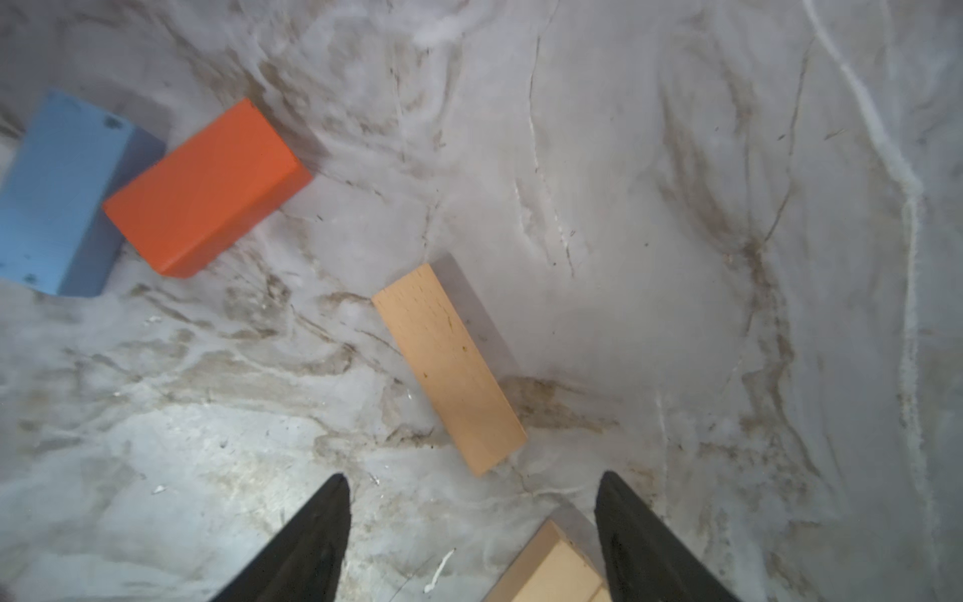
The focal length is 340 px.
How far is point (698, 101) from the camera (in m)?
0.160
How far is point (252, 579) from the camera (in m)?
0.061
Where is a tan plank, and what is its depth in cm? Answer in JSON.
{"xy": [416, 310], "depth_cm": 12.7}
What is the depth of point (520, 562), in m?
0.139
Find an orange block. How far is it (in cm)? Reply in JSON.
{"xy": [228, 176], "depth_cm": 11.9}
